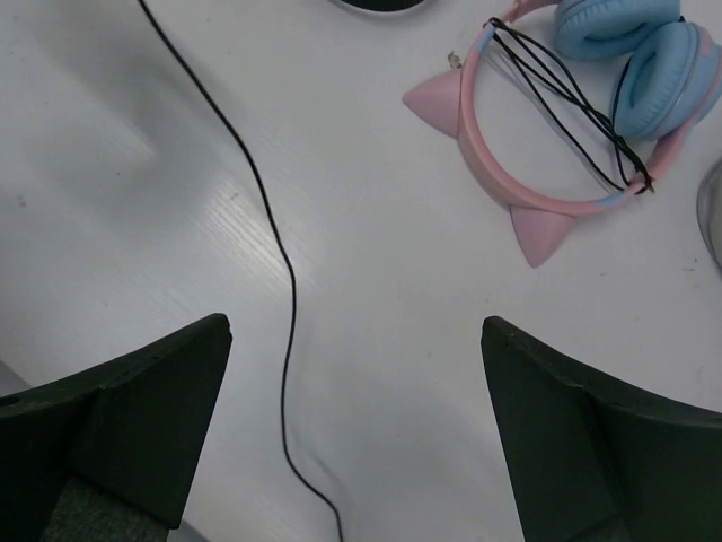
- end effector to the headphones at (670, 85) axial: 9 in
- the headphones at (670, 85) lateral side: right
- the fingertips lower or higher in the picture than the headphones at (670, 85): lower
